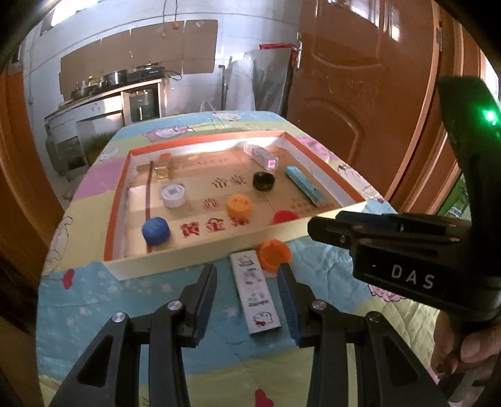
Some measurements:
(1) Could a parallel gripper set to 1.1 centimetres close around the white patterned box?
Solution: no
(2) depth check: the white patterned box vs the orange cap, which is farther
Solution: orange cap
(3) what is distance between the orange cap near (274, 254) and the white patterned box near (255, 289)
[centimetres] Round it.
Solution: 4
